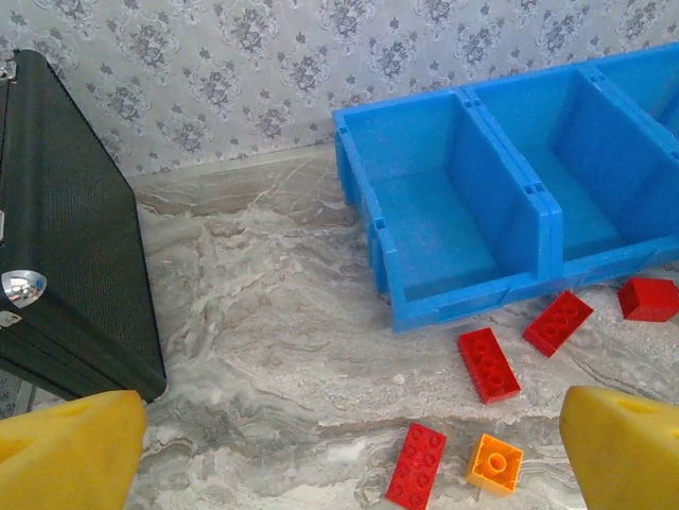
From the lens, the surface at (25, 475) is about 6 cm away.
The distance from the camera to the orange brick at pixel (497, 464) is 32 cm.
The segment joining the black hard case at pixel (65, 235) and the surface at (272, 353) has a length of 21 cm.
